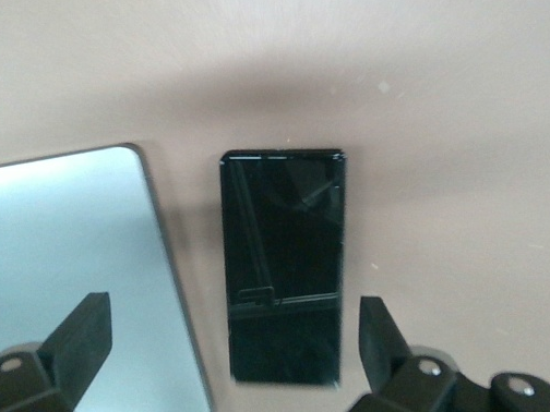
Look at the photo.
| the slim black glossy phone measured width (centimetres) | 7 |
| the slim black glossy phone depth (centimetres) | 25 |
